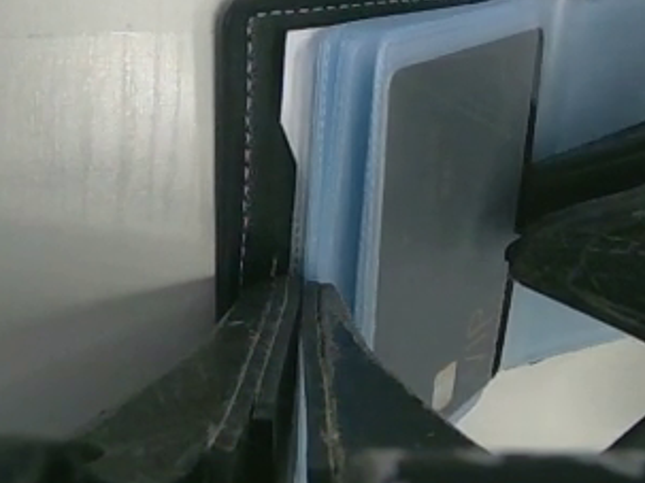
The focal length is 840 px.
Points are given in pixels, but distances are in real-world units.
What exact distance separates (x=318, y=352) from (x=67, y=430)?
0.05m

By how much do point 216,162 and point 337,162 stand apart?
0.02 meters

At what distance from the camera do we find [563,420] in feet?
0.97

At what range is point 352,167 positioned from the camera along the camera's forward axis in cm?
14.0

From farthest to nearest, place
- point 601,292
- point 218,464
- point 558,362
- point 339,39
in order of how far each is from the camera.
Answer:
point 558,362 > point 601,292 > point 339,39 > point 218,464

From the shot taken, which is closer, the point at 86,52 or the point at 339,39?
the point at 86,52

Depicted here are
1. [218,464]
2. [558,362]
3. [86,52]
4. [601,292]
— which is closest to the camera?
[218,464]

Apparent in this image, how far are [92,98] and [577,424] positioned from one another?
0.25 m

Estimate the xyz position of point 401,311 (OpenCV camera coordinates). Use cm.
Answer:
(1.5, 1.3, 16.0)

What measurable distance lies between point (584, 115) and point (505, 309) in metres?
0.05

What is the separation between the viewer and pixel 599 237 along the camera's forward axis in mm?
162

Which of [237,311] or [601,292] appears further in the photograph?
[601,292]

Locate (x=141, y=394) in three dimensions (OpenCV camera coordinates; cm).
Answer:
(-2.0, 1.7, 9.1)

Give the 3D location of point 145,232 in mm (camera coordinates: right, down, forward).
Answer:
(-28, -1, 129)

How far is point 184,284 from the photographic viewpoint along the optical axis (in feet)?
0.46

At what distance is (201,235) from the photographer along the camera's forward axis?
13.8 cm

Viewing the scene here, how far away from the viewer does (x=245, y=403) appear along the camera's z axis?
3.54 inches

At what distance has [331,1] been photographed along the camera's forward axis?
137mm

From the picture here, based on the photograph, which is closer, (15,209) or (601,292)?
(15,209)

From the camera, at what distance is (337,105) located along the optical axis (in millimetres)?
136

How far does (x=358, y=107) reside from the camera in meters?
0.14

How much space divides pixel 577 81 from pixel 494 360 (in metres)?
0.07

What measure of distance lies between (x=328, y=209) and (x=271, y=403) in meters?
0.05
